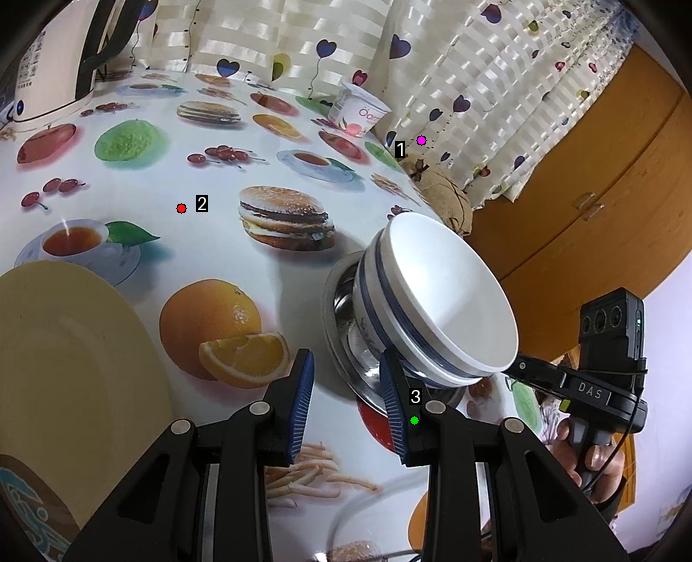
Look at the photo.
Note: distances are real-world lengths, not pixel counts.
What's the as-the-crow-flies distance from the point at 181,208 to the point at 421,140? ~0.776 m.
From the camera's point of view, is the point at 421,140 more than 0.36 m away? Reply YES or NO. YES.
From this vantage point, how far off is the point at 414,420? ~0.074 m.
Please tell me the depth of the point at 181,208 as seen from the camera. ~0.172 m.
